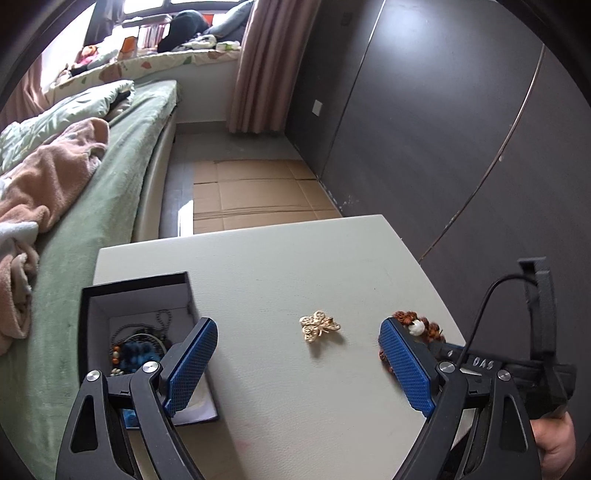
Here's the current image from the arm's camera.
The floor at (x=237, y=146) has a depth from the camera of 1.318 m.
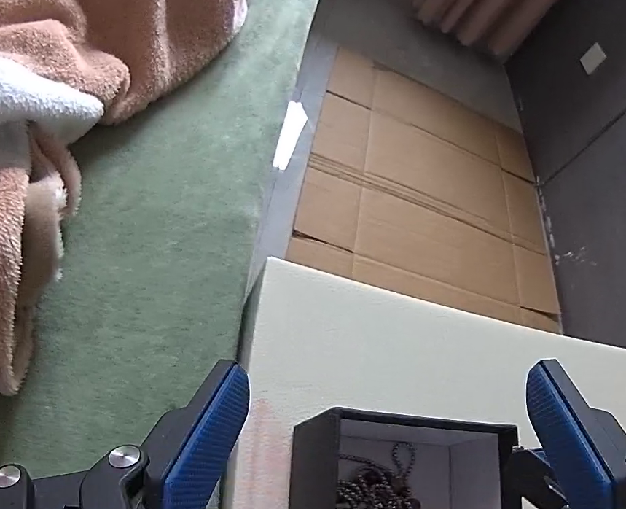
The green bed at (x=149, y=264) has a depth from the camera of 0.239 m.
